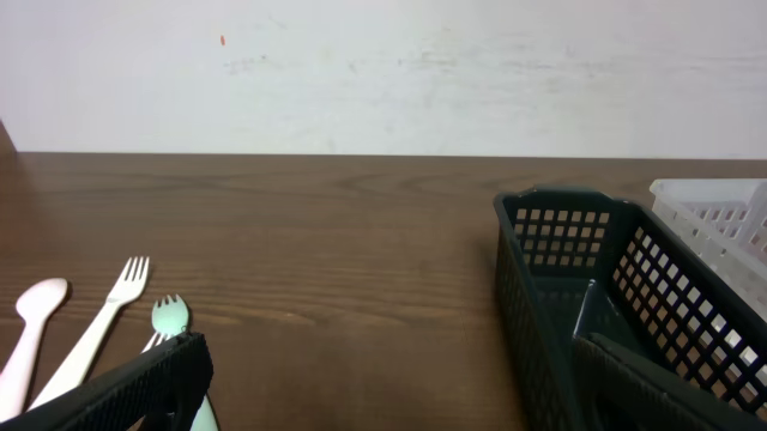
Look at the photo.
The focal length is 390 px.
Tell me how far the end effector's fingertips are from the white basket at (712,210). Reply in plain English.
The gap from the gripper tips to the white basket at (712,210) is around 419 millimeters.

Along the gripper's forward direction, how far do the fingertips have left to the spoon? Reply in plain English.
Along where the gripper points, the separation between its tips and the spoon is 195 millimeters.

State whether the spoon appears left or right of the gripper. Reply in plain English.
Relative to the gripper, the spoon is on the left.

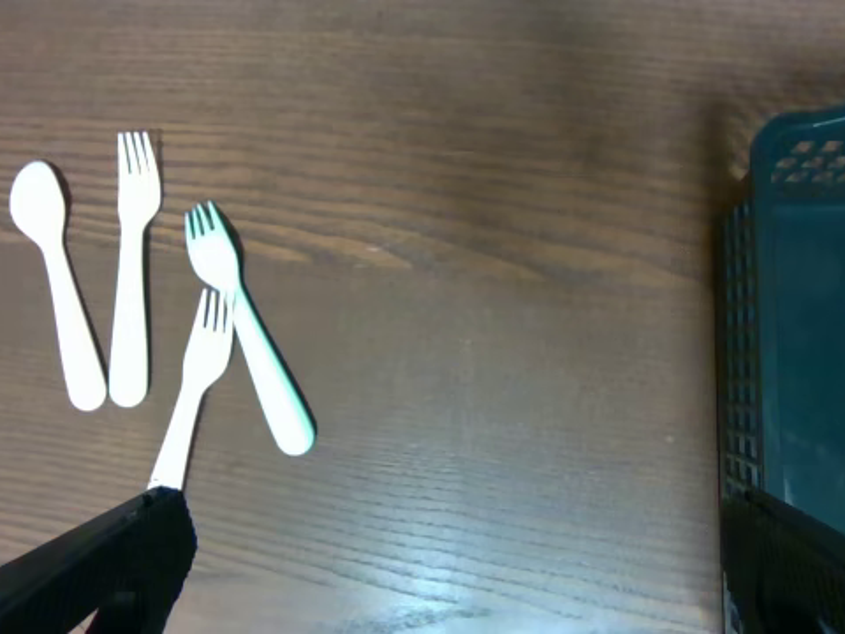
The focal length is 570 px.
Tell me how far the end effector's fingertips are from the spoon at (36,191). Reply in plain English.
The gap from the gripper tips to the spoon is around 382 millimeters.

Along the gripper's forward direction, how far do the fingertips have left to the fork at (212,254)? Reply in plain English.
Along where the gripper points, the separation between its tips and the fork at (212,254) is 248 millimeters.

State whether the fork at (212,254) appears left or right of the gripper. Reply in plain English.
Relative to the gripper, the fork at (212,254) is on the left.

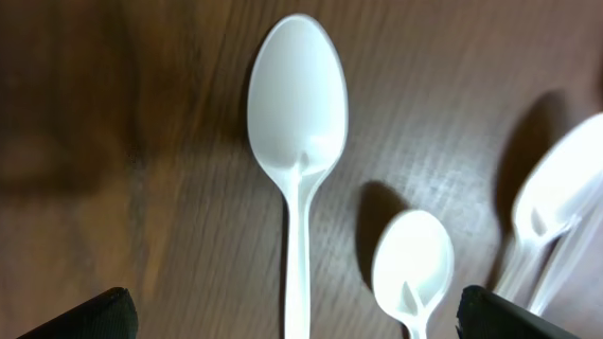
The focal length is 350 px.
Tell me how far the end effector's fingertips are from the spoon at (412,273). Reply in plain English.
The gap from the gripper tips to the spoon at (412,273) is around 87 millimeters.

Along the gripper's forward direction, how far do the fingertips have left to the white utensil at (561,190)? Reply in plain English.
Along where the gripper points, the separation between its tips and the white utensil at (561,190) is 75 millimeters.

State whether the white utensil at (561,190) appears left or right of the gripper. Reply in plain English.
Relative to the gripper, the white utensil at (561,190) is on the right.

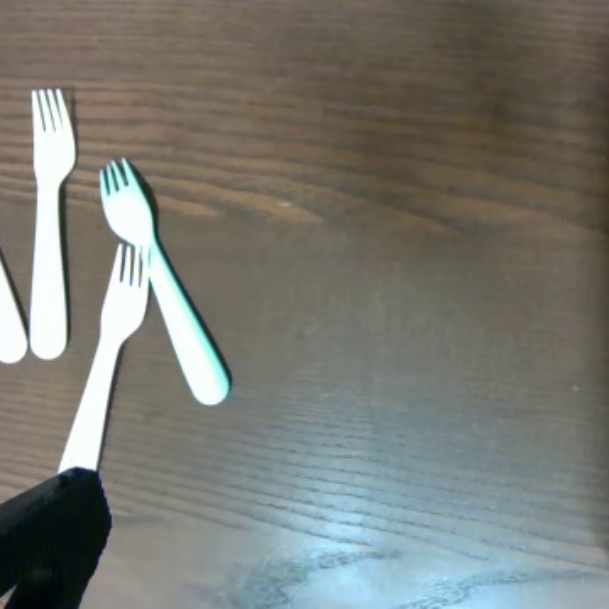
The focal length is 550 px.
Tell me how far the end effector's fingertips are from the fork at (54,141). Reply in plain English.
The gap from the gripper tips to the fork at (54,141) is around 337 millimeters.

